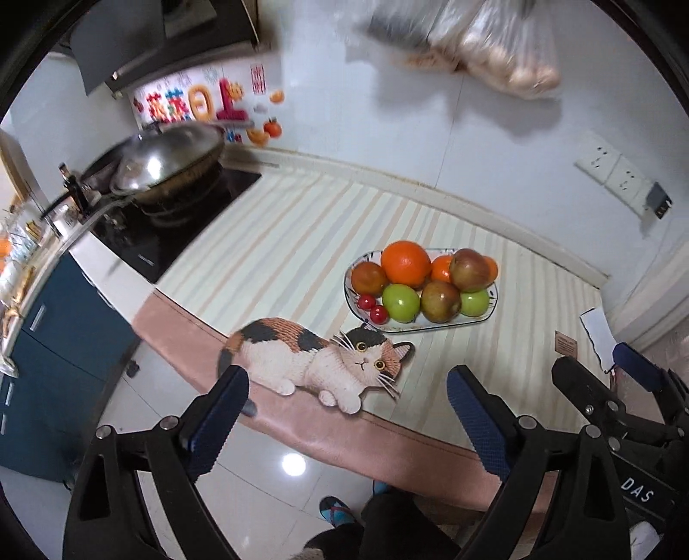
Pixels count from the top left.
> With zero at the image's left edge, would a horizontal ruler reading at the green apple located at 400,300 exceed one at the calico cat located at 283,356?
Yes
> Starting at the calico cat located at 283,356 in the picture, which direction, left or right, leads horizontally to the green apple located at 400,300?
Right
